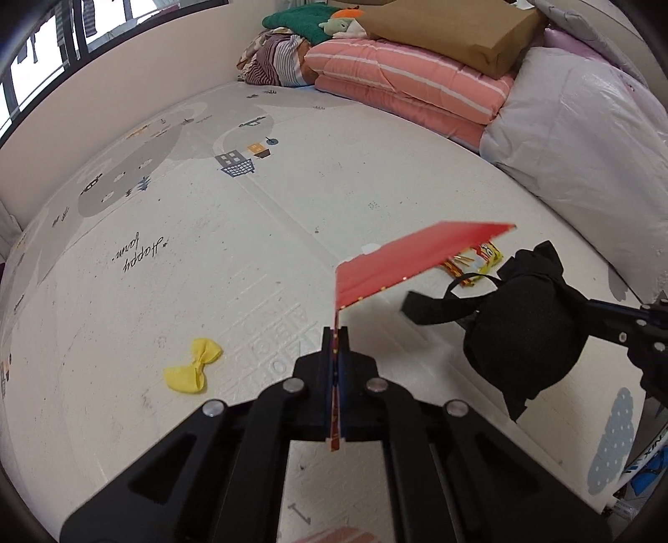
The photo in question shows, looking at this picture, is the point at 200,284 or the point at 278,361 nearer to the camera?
the point at 278,361

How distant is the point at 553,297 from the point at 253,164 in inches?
17.35

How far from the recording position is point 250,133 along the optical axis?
1.558 ft

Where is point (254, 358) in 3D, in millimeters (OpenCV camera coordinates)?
(-76, 82, 222)

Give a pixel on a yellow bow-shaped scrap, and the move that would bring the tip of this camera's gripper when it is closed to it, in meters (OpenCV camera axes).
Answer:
(193, 368), offset (-0.136, 0.058, 0.076)

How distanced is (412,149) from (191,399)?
1.652 ft

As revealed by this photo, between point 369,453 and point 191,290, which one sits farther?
point 191,290

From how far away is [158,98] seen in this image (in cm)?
78.5

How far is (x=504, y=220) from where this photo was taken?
0.320 metres

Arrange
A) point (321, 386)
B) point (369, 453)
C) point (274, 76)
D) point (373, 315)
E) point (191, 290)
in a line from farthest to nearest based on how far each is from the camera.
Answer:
1. point (274, 76)
2. point (191, 290)
3. point (373, 315)
4. point (369, 453)
5. point (321, 386)

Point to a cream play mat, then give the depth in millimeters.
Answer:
[208,208], 337 millimeters

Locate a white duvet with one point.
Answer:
[585, 138]

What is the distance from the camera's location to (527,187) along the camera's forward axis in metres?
0.361

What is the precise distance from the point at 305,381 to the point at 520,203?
1.463ft

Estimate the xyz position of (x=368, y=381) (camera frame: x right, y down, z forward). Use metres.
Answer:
(0.011, 0.037, 0.081)

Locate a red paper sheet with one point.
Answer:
(400, 260)

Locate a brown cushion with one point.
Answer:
(451, 33)

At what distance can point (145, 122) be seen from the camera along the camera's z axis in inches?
30.36

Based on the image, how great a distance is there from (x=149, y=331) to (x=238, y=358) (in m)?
0.124

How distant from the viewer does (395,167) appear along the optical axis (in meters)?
0.387

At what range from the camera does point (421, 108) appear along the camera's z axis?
470mm

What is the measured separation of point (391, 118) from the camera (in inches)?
20.00
